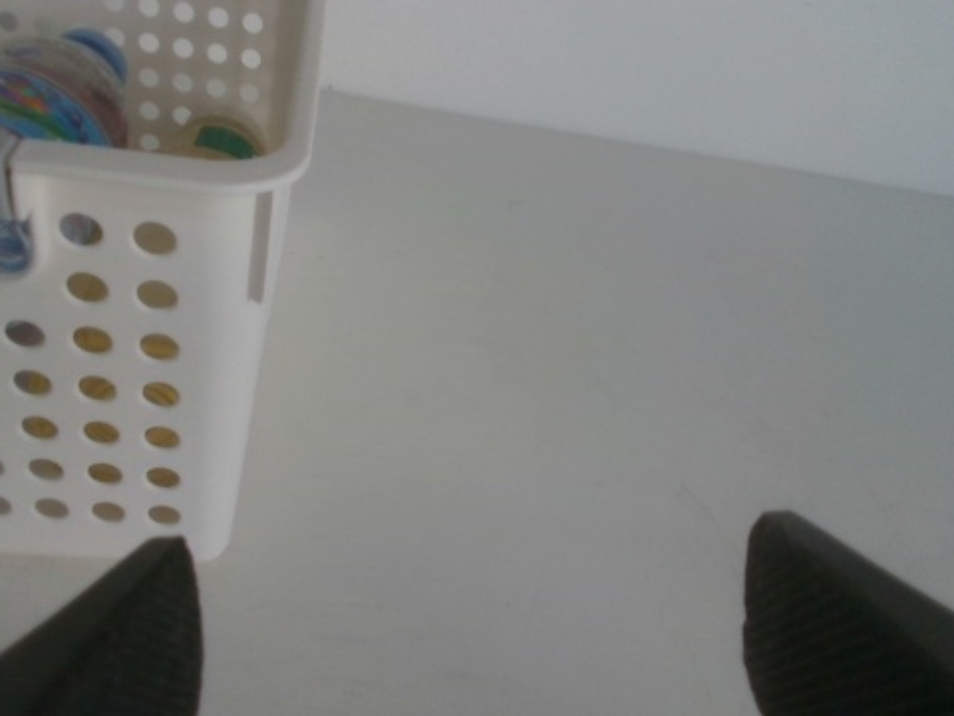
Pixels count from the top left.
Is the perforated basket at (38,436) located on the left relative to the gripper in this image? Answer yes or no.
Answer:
Yes
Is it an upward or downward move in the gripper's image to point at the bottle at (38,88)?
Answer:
Up
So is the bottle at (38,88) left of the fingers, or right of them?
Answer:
Left
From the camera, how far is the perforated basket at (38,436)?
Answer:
Approximately 249 millimeters
